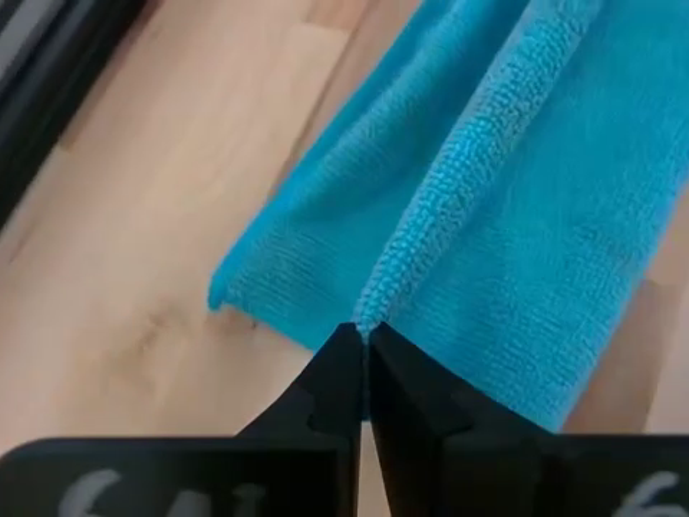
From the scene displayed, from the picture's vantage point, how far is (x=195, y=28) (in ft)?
0.63

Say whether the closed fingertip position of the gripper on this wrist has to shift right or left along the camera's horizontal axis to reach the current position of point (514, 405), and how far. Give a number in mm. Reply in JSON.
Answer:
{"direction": "right", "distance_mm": 41}

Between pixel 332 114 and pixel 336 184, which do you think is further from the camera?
pixel 332 114

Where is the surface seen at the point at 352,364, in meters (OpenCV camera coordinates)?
(0.001, 0.018, 0.081)

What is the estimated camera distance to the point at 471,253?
13.7 centimetres

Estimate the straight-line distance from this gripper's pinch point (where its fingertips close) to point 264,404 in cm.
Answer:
5.1

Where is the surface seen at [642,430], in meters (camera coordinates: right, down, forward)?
(0.081, 0.047, 0.130)

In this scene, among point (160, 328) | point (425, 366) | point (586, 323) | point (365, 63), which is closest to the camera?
point (425, 366)

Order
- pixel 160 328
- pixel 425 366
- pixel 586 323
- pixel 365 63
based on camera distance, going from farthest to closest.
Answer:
pixel 365 63 > pixel 160 328 > pixel 586 323 > pixel 425 366

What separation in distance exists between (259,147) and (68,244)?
0.265ft

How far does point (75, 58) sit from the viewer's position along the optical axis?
0.18 meters

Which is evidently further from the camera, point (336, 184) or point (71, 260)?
point (71, 260)

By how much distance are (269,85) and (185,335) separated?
0.10 meters

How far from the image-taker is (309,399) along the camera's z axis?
0.07m

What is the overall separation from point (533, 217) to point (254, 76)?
0.378 ft

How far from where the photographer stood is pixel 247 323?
0.497 feet

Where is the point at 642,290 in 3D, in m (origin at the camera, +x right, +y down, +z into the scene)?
(0.087, 0.009, 0.141)

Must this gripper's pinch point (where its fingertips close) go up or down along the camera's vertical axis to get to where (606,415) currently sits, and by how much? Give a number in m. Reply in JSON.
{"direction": "down", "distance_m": 0.023}

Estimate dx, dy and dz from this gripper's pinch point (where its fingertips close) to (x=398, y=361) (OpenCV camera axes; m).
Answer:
(0.006, -0.002, -0.027)

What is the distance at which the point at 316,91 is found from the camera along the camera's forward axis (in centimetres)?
17.5

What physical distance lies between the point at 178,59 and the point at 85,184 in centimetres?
6.3

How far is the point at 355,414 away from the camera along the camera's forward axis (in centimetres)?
6.5

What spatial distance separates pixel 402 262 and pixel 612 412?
0.244 feet

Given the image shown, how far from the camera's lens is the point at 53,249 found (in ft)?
0.55

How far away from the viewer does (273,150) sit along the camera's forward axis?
16.9 centimetres

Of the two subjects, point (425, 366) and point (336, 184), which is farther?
point (336, 184)
